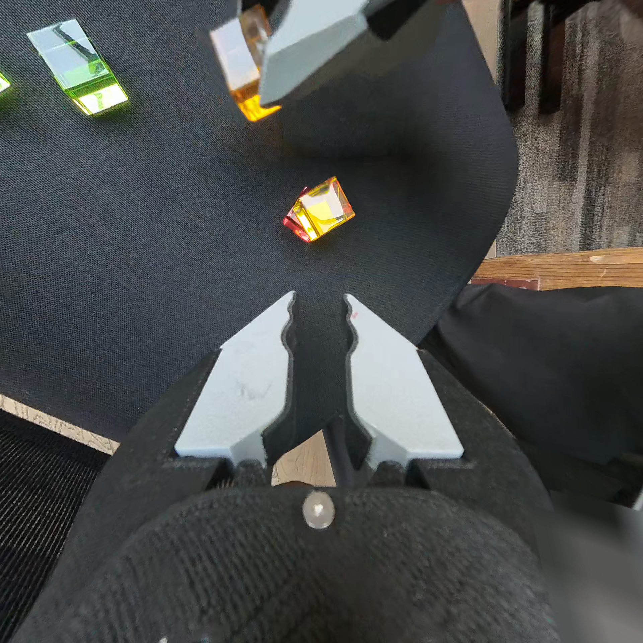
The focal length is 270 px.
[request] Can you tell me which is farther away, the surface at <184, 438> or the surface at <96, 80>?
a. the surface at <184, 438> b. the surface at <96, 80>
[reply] b
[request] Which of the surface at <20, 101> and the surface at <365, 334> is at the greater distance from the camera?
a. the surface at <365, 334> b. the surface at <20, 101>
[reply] b
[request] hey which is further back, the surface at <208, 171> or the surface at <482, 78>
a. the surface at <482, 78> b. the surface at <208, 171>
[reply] a
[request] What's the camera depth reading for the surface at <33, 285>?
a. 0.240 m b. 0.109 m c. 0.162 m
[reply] c
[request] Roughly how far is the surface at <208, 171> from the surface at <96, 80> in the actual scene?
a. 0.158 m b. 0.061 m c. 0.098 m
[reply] b
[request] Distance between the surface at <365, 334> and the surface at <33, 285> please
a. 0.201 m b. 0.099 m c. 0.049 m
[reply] a
